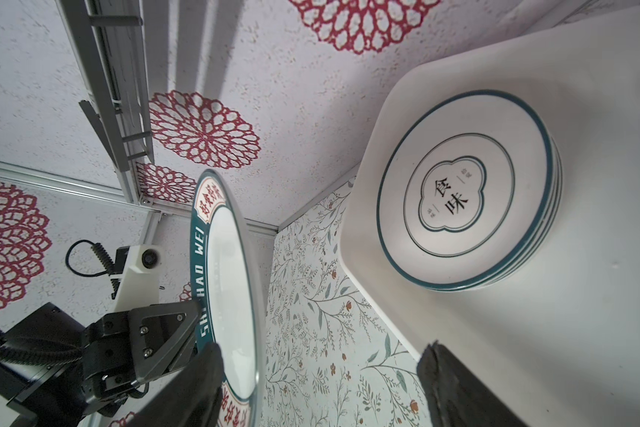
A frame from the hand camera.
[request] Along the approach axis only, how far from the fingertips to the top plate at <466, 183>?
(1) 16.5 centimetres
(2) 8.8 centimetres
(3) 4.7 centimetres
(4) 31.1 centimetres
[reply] (1) 16.5 centimetres
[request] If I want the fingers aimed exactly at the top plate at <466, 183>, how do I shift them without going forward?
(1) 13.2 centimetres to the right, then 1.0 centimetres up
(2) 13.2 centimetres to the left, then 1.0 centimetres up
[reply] (1) 13.2 centimetres to the right, then 1.0 centimetres up
